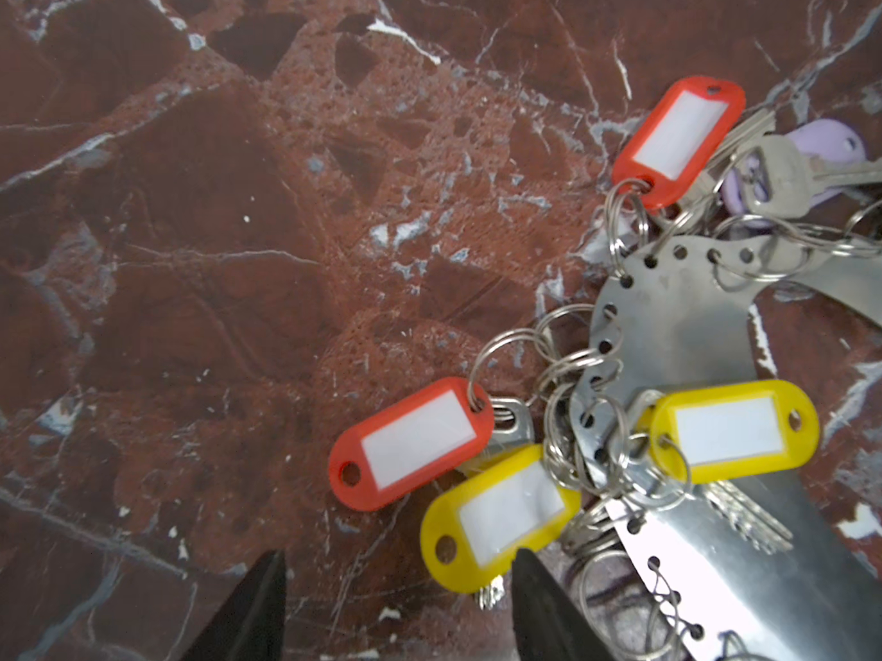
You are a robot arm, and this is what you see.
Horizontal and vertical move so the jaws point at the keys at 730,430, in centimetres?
9.1 centimeters to the right, 1.3 centimeters up

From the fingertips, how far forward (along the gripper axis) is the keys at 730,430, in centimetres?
3.1 centimeters

